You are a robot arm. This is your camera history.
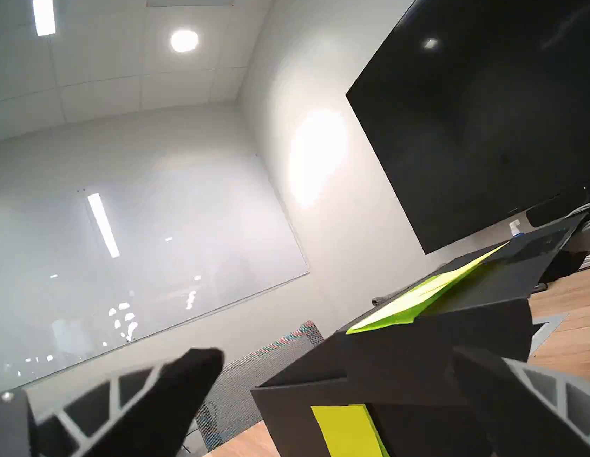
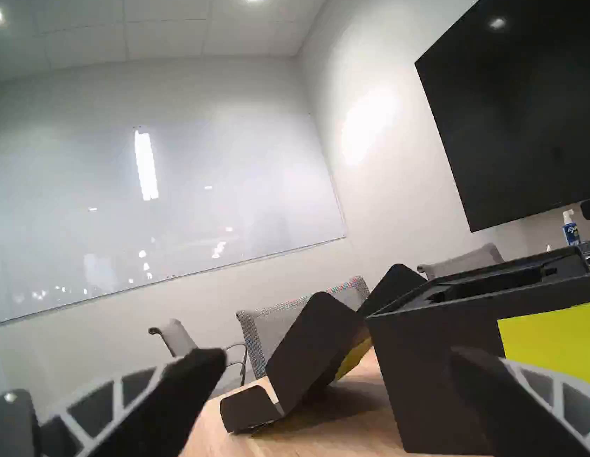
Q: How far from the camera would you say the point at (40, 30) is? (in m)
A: 2.14 meters.
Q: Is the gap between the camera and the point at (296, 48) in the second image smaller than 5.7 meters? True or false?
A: True.
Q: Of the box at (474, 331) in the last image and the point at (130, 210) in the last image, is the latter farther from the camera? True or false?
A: True.
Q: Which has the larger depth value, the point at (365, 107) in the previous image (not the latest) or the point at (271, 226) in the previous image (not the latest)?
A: The point at (271, 226) in the previous image (not the latest).
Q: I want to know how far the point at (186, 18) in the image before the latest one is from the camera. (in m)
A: 2.32 meters.
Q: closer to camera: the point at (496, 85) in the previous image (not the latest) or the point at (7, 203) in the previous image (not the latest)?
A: The point at (496, 85) in the previous image (not the latest).
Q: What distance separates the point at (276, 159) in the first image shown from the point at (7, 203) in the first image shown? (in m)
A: 2.08 meters.
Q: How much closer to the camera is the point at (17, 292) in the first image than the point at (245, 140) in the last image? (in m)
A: 0.75 meters.
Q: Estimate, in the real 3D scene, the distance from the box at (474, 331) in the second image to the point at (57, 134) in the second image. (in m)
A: 3.05 meters.
